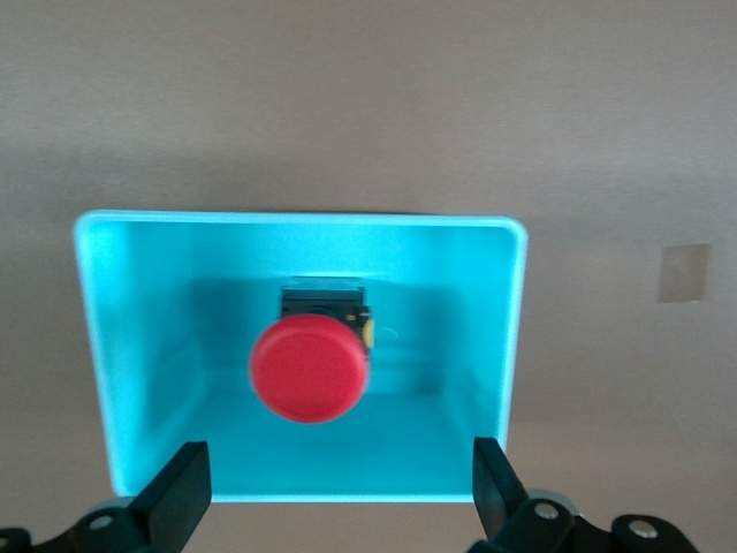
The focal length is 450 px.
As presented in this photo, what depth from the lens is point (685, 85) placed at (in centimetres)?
20.1

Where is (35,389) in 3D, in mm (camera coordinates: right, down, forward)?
(-175, 56, 230)

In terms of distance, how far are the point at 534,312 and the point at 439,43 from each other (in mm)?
135

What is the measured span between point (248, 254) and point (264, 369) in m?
0.09

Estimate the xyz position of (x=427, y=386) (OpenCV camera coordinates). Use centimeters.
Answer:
(2.9, 5.5, 23.4)

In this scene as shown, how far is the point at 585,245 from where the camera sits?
218 mm

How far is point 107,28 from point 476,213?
182 mm

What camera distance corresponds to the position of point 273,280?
0.715 feet

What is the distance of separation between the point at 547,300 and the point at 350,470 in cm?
12.6

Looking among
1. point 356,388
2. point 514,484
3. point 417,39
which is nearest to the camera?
point 514,484

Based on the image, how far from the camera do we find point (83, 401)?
0.23 m

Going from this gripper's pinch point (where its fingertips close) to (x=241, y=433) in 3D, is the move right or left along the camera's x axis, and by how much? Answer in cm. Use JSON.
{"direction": "left", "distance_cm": 4.9}

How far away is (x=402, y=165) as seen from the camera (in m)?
0.21

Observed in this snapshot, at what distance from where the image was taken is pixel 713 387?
23.8 cm

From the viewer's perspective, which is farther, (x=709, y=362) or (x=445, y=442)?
(x=709, y=362)

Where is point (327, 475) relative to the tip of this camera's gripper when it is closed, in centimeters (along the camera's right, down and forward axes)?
(-0.8, 1.6, 1.4)

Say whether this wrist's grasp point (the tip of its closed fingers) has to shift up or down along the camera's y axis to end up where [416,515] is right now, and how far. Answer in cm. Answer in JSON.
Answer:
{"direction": "down", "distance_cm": 7.2}

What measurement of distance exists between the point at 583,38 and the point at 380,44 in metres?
0.09

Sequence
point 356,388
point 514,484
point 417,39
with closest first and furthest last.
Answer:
point 514,484, point 356,388, point 417,39

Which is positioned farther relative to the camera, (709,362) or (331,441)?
(709,362)

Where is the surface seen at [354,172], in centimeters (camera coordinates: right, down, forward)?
(-0.8, -5.1, 20.7)

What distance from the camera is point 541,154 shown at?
0.21m

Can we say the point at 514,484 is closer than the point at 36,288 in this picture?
Yes

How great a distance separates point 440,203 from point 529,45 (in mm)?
78

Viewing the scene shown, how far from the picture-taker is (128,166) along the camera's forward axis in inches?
8.03

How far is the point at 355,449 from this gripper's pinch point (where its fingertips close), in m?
0.03

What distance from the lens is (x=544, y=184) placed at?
0.21m
